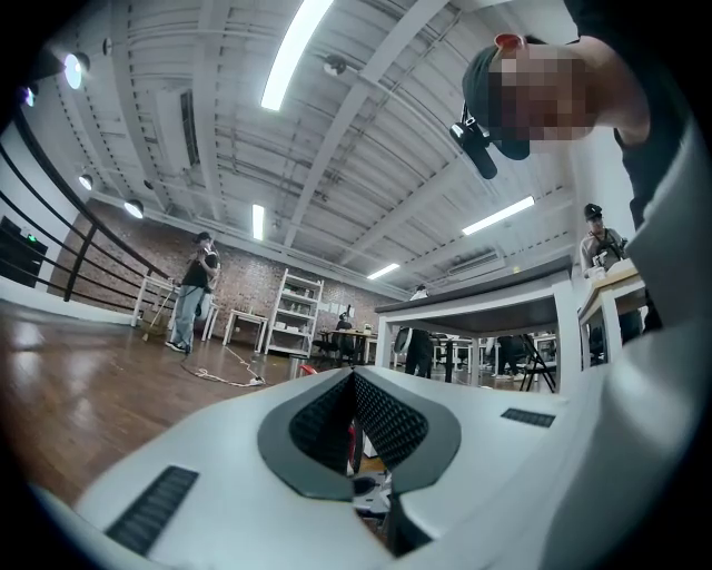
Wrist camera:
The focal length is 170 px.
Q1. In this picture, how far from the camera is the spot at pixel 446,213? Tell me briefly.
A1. About 9 ft.

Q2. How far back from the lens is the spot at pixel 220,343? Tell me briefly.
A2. About 9 ft.

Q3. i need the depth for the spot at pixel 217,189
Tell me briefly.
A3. Depth: 9 ft.

